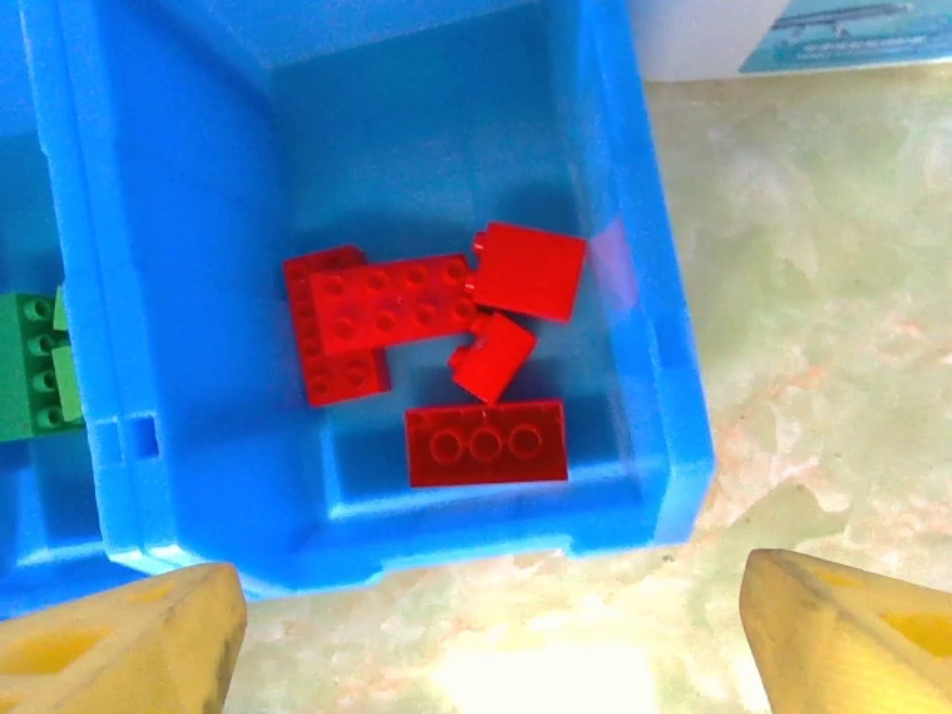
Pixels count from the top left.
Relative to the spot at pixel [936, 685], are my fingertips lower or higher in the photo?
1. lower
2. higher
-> 2
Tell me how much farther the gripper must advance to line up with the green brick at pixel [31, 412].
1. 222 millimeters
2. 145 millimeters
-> 2
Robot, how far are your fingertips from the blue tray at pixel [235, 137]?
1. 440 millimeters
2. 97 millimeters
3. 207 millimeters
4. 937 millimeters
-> 3
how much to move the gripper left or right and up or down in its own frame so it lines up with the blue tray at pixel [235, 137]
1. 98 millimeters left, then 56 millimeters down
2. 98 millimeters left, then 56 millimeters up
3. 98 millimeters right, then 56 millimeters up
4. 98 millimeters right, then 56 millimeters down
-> 2
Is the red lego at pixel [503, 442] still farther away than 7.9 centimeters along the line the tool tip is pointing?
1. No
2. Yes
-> 2
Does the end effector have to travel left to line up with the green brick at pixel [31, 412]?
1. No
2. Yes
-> 2
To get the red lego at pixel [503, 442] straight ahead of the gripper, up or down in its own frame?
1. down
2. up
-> 1
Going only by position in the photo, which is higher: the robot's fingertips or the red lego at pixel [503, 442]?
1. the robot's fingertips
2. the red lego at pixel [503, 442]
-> 2
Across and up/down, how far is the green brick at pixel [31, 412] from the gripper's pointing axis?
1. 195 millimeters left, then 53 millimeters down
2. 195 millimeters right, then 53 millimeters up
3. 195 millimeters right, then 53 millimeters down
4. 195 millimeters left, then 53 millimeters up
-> 1
